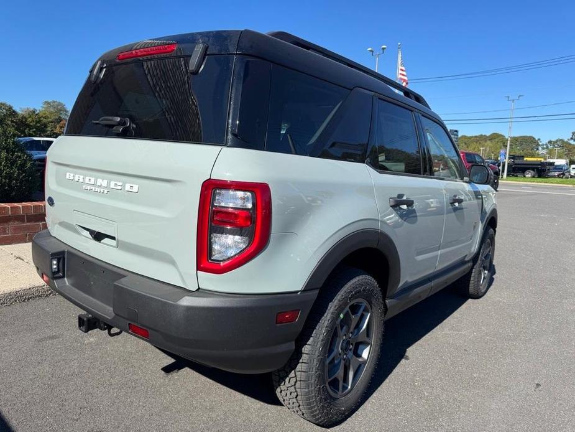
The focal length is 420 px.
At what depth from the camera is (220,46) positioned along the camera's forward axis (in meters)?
2.03

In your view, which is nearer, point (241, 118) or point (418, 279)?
point (241, 118)

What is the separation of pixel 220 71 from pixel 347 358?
1.74m

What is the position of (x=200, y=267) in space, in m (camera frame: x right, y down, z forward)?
(-0.39, 0.23, 1.86)

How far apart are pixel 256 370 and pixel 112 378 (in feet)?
4.14

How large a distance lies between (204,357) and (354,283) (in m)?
0.90

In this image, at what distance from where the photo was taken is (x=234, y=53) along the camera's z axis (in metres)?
1.99

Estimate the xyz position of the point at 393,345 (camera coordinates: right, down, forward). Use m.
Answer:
(0.87, 1.07, 3.46)

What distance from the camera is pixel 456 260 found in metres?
3.84

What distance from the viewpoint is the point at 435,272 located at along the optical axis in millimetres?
3424

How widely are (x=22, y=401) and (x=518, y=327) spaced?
4.04m

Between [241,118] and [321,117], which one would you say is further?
[321,117]

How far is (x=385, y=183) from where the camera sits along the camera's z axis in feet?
8.58

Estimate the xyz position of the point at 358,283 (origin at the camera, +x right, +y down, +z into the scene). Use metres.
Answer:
(0.40, 0.38, 2.37)

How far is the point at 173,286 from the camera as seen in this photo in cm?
196

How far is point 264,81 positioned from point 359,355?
171 centimetres

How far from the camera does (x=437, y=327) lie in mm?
3918

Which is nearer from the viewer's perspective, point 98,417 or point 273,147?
point 273,147

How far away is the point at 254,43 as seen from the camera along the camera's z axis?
6.61 ft

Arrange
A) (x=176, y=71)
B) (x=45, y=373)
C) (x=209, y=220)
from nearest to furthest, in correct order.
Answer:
(x=209, y=220) → (x=176, y=71) → (x=45, y=373)

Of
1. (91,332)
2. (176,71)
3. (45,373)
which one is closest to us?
(176,71)

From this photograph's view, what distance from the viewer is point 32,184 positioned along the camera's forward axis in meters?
5.91

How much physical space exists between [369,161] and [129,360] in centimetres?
215
